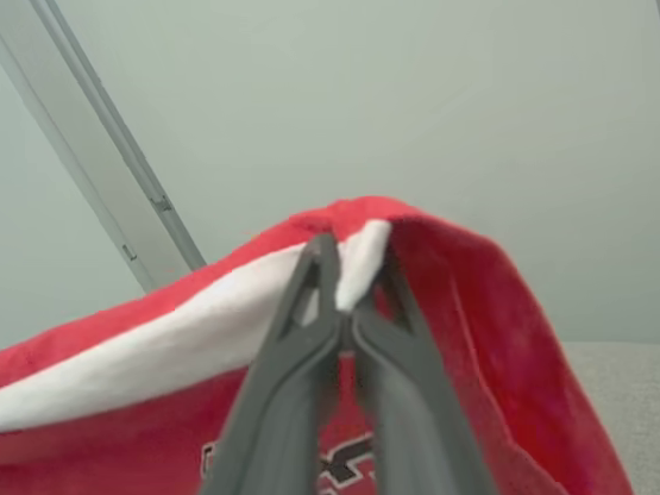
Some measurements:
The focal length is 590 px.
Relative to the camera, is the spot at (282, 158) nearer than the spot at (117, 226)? yes
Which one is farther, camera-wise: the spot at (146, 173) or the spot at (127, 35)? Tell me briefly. The spot at (146, 173), I'd say.
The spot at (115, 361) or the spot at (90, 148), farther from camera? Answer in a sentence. The spot at (90, 148) is the farther one.
